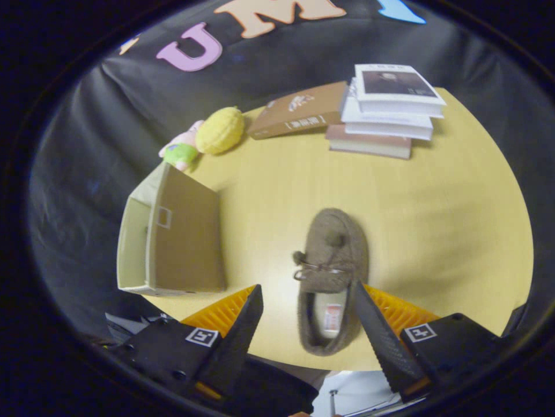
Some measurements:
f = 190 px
The camera is separated from the spot at <285, 110> by 0.439 metres.
The estimated depth of the spot at <193, 129> from the camera is 0.686 metres.
distance from the spot at <285, 110> to the spot at <193, 129> is roughly 0.459 metres
distance from the spot at <440, 135> to the spot at <203, 119> is roughly 1.040 metres
The range from the camera to the spot at <330, 340> is 0.184 metres.
